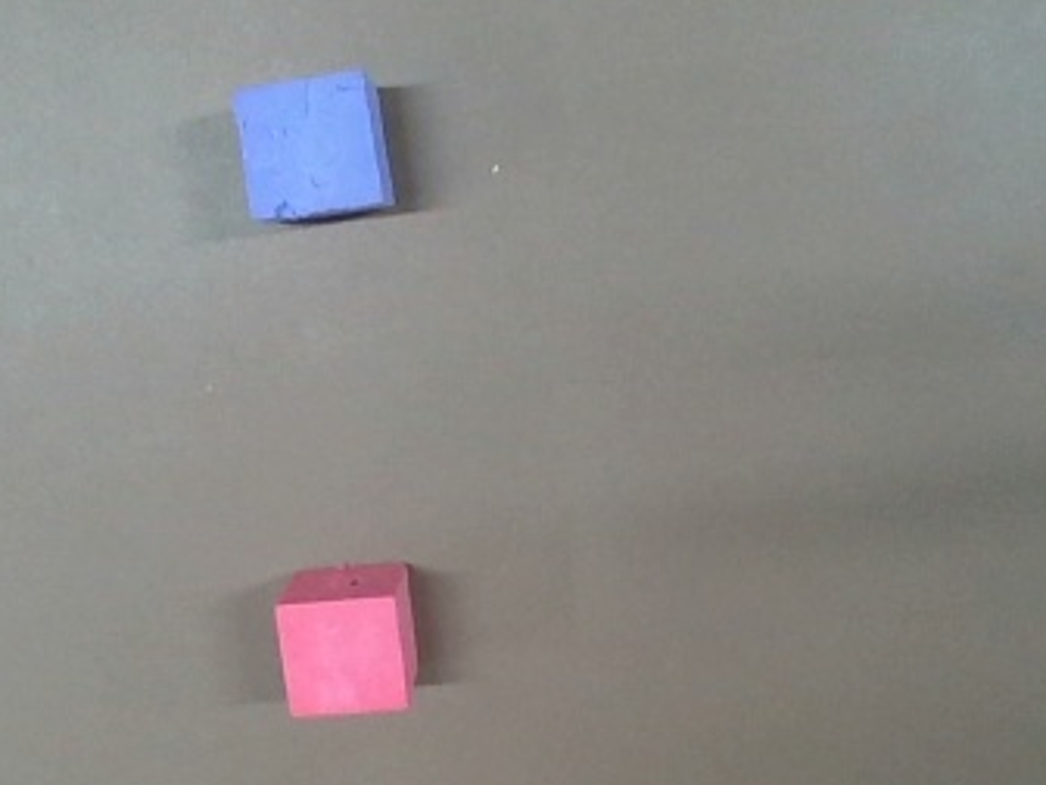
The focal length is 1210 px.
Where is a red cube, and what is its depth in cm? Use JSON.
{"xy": [343, 646], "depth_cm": 59.2}
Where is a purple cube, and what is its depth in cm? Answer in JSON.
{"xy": [312, 144], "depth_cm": 54.3}
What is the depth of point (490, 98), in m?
0.59
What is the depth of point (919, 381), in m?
0.61
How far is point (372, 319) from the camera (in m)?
0.61
